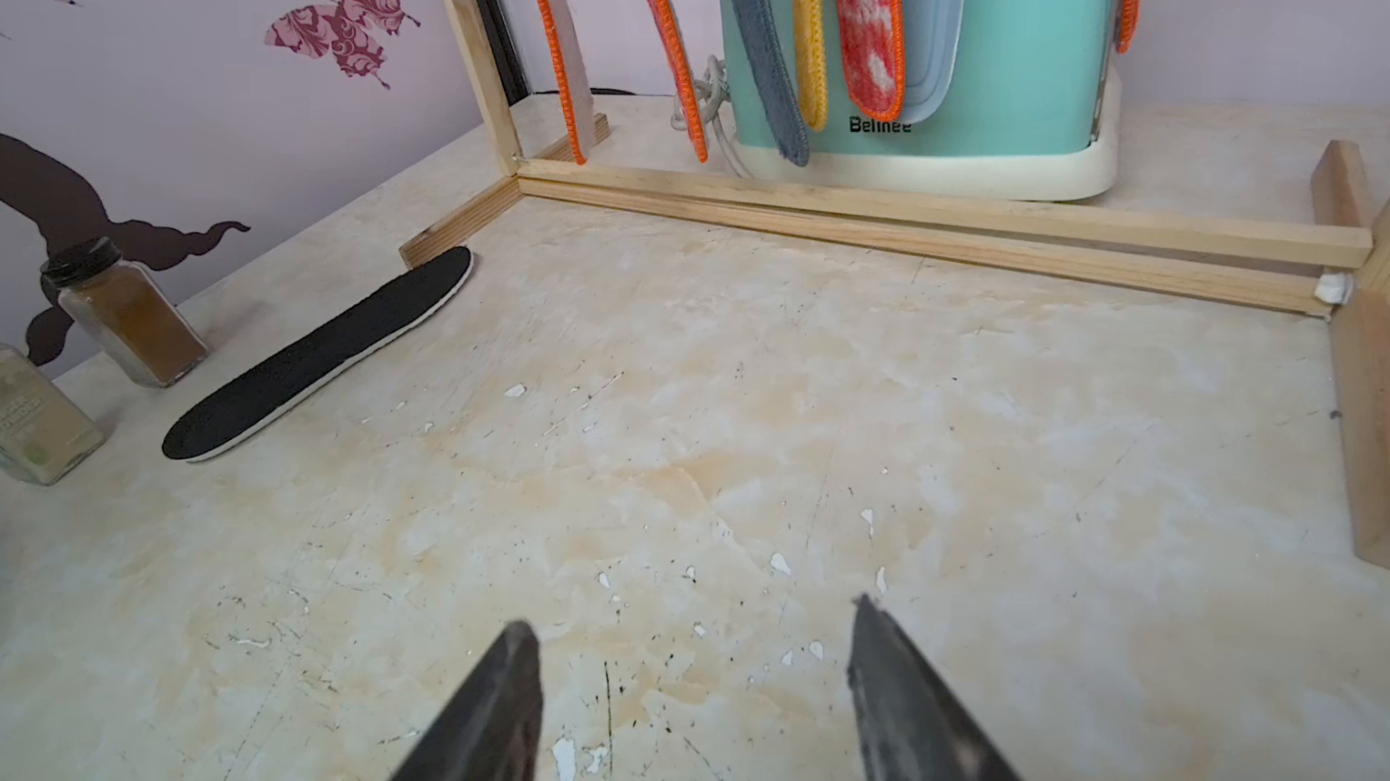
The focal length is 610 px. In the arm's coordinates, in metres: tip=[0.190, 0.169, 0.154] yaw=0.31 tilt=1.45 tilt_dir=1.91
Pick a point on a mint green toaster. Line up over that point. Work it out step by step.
Mint green toaster: pixel (1017, 136)
Going straight down, the gripper lands: below the picture
Error right in the picture ≈ 0.189 m
Error up in the picture ≈ 0.330 m
Picture right, in the arm's axes = (cos(yaw), sin(yaw)) = (cos(0.31), sin(0.31)) = (0.952, 0.305)
Picture up, in the arm's axes = (-sin(yaw), cos(yaw)) = (-0.305, 0.952)
Move = error right × picture right + error up × picture up = 0.189 × (0.952, 0.305) + 0.330 × (-0.305, 0.952) = (0.079, 0.372) m
New position = tip + move = (0.190, 0.169) + (0.079, 0.372) = (0.269, 0.541) m
Length of the move = √(0.079² + 0.372²) = 0.380 m
Lined up already (within 0.02 m)? 0.380 ≥ 0.02, so no
